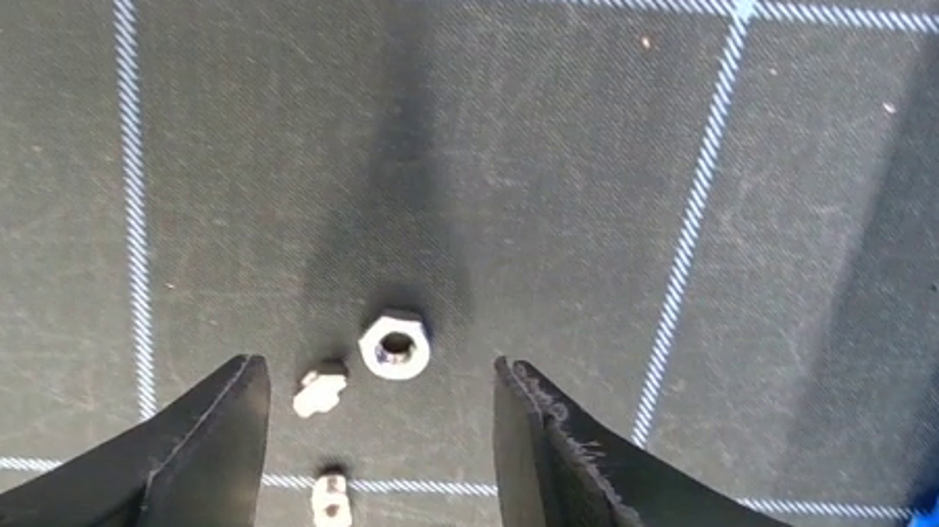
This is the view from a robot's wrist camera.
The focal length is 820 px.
The real width of the small silver nut seen at (396, 348) is roughly 1.4 cm.
From the lens, the small silver nut seen at (396, 348) is about 16.9 cm away.
The tiny silvery hexagonal nut seen at (332, 507) is at a depth of 18.6 cm.
